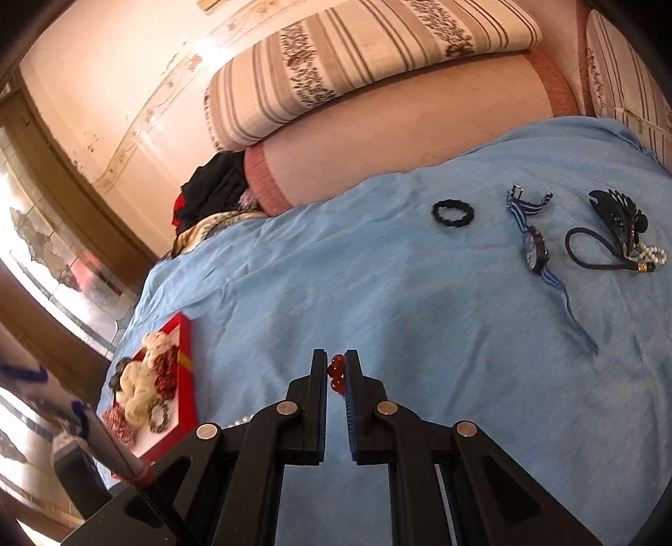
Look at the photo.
- For this image, determine the depth of the blue striped watch near [536, 248].
Options: 356 mm | 724 mm | 175 mm | 1472 mm
- 175 mm
- How far back from the lens is the surface at [370, 448]?
Options: 139 mm | 208 mm | 93 mm | 63 mm
- 63 mm
- Work out whether the surface at [243, 220] or the surface at [384, 95] is the more distant one.
Options: the surface at [243, 220] | the surface at [384, 95]
- the surface at [243, 220]
- Compute the depth of the surface at [214, 406] in camera coordinates.
Options: 186 mm | 425 mm | 281 mm | 644 mm
- 281 mm
